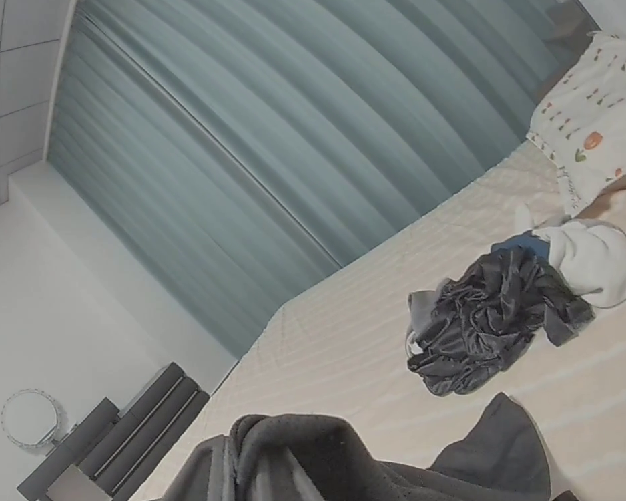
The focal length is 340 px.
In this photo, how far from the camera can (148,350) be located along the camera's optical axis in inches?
113.22

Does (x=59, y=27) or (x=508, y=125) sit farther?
(x=59, y=27)

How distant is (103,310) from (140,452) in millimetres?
1387

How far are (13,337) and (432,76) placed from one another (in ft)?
11.675

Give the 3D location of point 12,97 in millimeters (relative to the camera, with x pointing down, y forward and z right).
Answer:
(-1222, 1863, -2218)

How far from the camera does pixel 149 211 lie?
8.506ft

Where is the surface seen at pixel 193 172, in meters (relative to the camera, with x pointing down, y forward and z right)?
(-0.535, 2.214, -0.791)

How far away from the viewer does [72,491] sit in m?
1.888

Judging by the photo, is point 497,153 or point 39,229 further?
point 39,229

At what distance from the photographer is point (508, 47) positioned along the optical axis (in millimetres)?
1290

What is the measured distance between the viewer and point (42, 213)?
8.295 ft

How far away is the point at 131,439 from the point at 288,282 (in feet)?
5.809

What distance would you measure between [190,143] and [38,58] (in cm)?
142.3

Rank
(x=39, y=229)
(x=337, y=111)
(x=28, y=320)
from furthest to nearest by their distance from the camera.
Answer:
(x=39, y=229) → (x=28, y=320) → (x=337, y=111)

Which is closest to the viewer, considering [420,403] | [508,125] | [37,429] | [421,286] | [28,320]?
[420,403]

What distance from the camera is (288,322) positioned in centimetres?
170.5

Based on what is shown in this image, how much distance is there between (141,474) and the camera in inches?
84.09

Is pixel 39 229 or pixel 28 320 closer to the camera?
pixel 28 320

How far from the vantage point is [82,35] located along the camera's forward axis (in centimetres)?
188.7

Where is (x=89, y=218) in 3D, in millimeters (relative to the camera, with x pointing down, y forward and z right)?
(-327, 2827, -2108)

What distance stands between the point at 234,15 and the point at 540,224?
1.682m

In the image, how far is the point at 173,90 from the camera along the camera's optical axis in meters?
1.923

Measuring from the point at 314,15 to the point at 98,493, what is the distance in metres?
3.517
